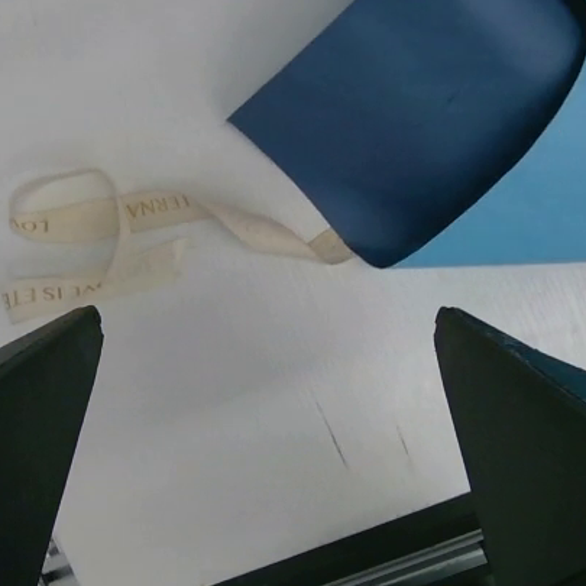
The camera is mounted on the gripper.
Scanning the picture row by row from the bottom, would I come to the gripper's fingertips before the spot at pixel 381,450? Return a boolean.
False.
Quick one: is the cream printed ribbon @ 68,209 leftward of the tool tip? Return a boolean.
true
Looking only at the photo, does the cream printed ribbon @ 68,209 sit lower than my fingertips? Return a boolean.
False.
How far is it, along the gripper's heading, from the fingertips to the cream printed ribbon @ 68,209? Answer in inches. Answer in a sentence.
Along where the gripper points, the separation between its tips and the cream printed ribbon @ 68,209 is 7.1 in.
